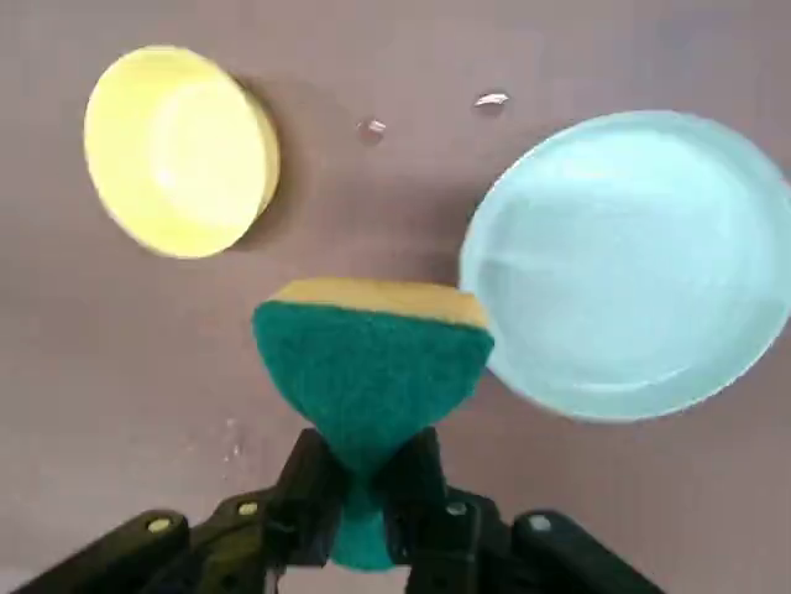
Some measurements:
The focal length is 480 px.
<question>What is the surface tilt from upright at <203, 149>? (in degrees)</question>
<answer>90</answer>
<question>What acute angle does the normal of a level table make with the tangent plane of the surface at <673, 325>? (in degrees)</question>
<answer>86</answer>
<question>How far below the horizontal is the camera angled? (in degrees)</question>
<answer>68</answer>
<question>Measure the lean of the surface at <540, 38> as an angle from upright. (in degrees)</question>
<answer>90</answer>
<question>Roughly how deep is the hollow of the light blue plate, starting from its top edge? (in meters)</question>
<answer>0.016</answer>
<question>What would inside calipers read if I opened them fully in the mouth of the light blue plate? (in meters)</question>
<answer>0.174</answer>
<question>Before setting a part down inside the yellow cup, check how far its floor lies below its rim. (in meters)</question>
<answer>0.040</answer>
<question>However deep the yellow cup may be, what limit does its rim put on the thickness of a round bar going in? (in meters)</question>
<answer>0.111</answer>
